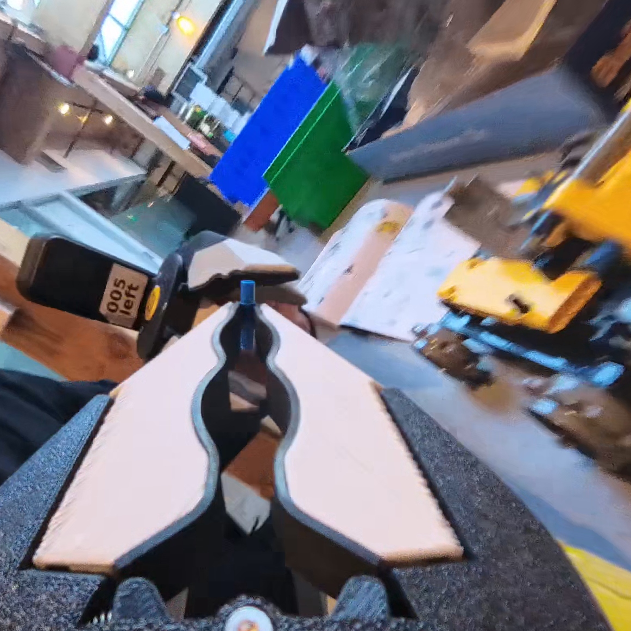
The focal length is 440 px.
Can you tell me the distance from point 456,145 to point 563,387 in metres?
0.28

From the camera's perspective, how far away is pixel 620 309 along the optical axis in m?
0.15

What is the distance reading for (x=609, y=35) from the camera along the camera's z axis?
0.830ft

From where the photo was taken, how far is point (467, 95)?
328 millimetres

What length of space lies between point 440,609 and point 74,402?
433 millimetres

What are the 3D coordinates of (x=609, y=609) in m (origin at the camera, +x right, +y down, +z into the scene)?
(0.078, 0.082, 0.126)

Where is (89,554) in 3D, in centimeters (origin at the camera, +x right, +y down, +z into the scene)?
(-3.3, 3.5, 5.6)

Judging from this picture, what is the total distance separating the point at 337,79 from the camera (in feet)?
1.63

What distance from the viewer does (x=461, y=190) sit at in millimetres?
208

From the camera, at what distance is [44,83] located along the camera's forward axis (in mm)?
4503

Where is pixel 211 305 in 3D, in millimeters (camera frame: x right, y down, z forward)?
(-72, -4, 281)

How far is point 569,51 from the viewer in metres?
0.25

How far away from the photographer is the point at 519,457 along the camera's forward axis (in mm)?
186

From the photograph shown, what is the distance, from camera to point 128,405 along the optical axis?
0.09m
